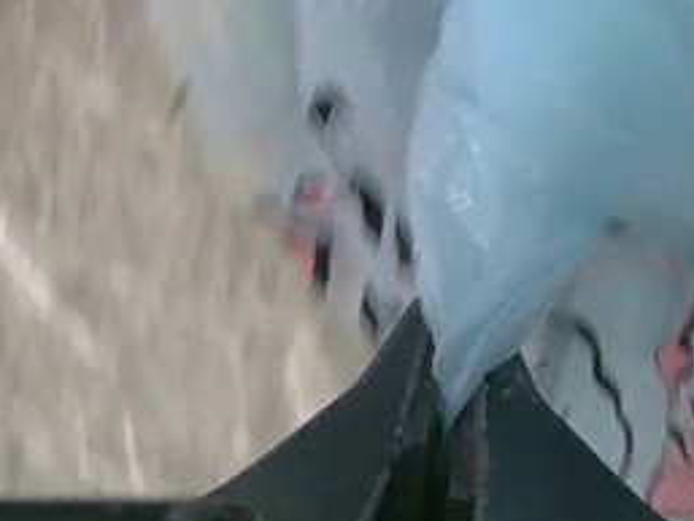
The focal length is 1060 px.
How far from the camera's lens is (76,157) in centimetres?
40.3

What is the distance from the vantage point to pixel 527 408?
4.04 inches

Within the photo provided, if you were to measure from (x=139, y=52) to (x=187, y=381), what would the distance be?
11.9 centimetres

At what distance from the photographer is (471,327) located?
0.127m

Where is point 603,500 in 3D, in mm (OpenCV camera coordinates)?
(20, 19, 81)

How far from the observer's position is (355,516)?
79 millimetres

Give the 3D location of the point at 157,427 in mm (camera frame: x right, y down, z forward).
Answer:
(-66, 60, 398)

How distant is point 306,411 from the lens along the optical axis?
376 mm

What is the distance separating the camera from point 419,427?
0.326ft

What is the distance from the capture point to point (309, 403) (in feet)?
1.231

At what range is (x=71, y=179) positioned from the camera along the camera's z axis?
404 mm

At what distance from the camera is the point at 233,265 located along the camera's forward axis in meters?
0.382

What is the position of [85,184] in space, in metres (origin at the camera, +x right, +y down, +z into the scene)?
(-0.094, -0.028, 0.402)
